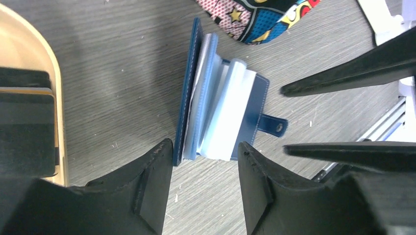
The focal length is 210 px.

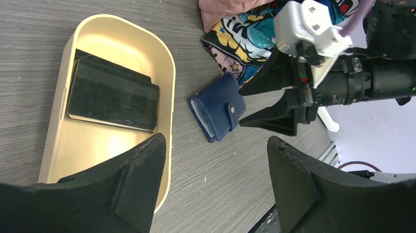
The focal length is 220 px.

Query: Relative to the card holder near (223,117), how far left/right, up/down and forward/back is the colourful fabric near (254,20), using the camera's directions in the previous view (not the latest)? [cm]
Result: right 3.1 centimeters, then up 9.3 centimeters, then forward 1.0 centimeters
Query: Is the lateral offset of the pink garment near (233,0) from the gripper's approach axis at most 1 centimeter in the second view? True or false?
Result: false
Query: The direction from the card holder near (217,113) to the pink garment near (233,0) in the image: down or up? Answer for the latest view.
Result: up
